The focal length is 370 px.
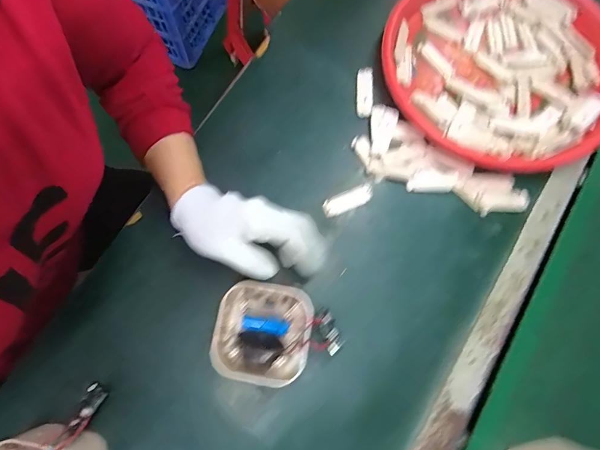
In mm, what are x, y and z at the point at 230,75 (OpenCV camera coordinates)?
(-255, -543, 1325)

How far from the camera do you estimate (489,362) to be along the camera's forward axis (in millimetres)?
427

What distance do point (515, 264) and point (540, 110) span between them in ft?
0.668

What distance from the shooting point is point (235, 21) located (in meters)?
1.151

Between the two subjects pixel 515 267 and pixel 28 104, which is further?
pixel 515 267

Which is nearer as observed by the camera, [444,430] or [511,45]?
[444,430]

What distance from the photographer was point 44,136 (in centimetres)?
23.6

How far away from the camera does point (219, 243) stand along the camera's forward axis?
1.102 ft

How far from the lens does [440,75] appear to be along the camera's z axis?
0.487 meters

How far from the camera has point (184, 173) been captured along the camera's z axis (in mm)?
379

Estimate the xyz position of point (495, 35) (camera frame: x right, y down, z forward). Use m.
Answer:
(0.267, -0.260, 0.522)

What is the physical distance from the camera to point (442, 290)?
40.6 cm

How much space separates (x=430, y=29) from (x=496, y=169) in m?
0.224

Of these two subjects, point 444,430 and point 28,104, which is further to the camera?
point 444,430

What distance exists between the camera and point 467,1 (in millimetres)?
527

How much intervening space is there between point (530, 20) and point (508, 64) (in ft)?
0.265

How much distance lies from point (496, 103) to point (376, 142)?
164 millimetres

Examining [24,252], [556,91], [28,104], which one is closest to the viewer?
[28,104]

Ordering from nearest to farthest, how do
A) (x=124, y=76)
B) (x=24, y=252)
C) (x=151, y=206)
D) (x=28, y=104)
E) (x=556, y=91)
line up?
(x=28, y=104)
(x=24, y=252)
(x=124, y=76)
(x=151, y=206)
(x=556, y=91)

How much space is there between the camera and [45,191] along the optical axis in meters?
0.248

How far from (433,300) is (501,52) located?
0.349 metres

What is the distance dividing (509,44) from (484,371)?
1.396 feet

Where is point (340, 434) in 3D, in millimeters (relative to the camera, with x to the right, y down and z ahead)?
(42, 218, 389)
